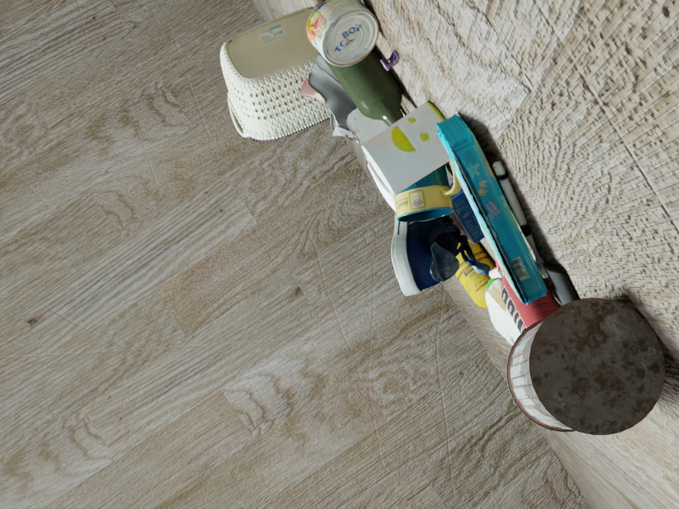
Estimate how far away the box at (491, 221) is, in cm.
82.7
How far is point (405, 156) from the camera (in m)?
1.068
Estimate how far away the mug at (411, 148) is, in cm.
93.5
